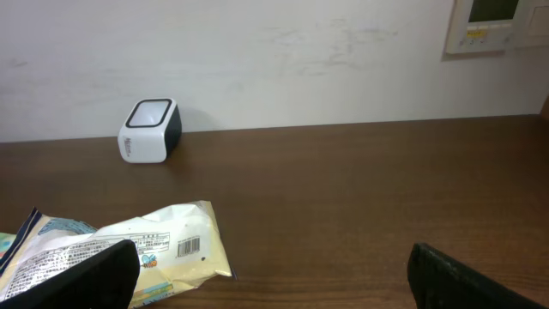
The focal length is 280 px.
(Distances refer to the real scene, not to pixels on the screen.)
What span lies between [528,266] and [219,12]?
0.583 meters

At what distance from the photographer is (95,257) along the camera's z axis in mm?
77

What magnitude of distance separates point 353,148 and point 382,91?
0.538 feet

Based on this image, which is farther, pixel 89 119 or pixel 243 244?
pixel 89 119

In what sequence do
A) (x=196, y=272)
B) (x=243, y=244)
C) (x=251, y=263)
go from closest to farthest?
1. (x=196, y=272)
2. (x=251, y=263)
3. (x=243, y=244)

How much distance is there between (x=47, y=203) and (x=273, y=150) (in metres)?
0.376

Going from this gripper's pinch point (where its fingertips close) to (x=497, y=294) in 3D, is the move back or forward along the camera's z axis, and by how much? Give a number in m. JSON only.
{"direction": "back", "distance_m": 0.034}

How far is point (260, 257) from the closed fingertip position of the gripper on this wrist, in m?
0.233

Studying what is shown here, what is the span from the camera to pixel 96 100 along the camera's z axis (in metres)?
0.611

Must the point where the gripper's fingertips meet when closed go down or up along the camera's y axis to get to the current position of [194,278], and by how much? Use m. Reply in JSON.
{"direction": "down", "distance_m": 0.082}

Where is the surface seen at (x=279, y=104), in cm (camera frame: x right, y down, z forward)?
(1.6, -10.8, 61.4)

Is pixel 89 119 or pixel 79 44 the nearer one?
pixel 79 44

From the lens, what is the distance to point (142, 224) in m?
0.274

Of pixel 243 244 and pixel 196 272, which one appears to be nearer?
pixel 196 272

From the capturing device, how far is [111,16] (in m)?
0.532

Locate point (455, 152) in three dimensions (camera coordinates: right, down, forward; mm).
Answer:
(328, -2, 494)

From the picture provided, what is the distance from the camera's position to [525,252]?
0.297 meters

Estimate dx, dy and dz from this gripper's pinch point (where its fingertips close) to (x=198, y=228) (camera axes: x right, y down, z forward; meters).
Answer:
(-0.073, 0.040, 0.182)

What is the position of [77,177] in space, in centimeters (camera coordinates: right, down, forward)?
(-34.6, 4.2, 49.1)

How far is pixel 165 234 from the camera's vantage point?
0.270 meters

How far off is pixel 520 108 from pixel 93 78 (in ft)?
3.075

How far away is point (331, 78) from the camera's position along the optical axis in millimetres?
586

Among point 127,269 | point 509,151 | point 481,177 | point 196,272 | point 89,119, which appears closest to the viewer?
point 127,269

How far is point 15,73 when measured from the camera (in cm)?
58.3

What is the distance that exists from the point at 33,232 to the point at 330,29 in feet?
1.778

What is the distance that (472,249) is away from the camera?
30.4 centimetres

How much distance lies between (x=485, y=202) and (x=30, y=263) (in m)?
0.506
